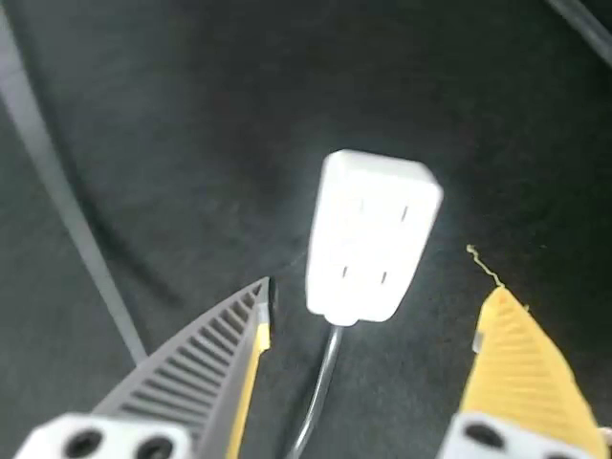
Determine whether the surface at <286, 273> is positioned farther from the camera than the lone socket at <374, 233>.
Yes
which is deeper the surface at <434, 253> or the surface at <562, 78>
The surface at <434, 253>
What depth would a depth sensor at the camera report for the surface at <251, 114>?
13 centimetres
